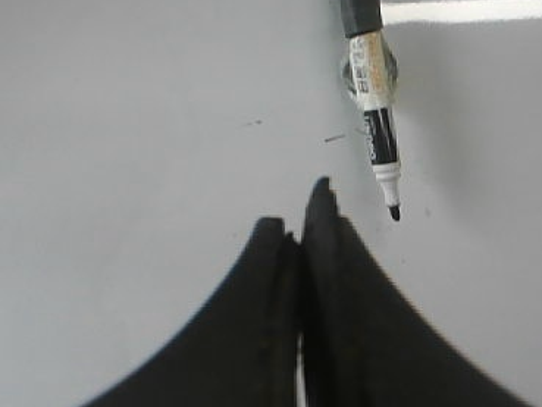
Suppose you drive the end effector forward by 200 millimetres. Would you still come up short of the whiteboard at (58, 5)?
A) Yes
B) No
A) Yes
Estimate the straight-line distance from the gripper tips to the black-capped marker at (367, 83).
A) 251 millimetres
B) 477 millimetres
A) 251 millimetres
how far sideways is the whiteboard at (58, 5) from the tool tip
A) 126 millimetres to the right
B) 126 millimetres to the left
B) 126 millimetres to the left
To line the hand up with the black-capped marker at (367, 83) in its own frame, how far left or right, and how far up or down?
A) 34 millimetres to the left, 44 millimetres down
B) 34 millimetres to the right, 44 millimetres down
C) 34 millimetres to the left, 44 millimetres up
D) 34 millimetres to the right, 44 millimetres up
B) 34 millimetres to the right, 44 millimetres down
